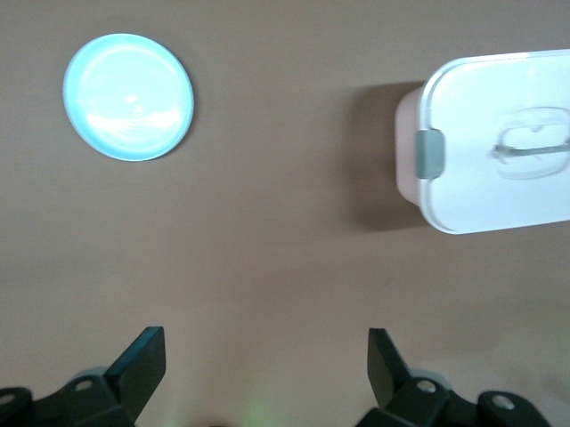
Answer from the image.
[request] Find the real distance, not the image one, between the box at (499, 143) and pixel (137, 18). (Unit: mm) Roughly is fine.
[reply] About 553 mm.
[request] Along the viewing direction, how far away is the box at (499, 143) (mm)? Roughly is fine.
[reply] About 467 mm.
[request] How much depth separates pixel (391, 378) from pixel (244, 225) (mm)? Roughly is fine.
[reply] About 488 mm.
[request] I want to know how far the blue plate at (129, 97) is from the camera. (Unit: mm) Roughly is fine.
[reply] About 531 mm.
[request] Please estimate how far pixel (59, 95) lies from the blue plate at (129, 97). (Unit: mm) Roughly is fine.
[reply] About 105 mm.
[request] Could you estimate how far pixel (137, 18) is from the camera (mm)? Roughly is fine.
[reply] About 514 mm.
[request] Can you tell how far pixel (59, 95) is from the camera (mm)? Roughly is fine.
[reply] About 523 mm.
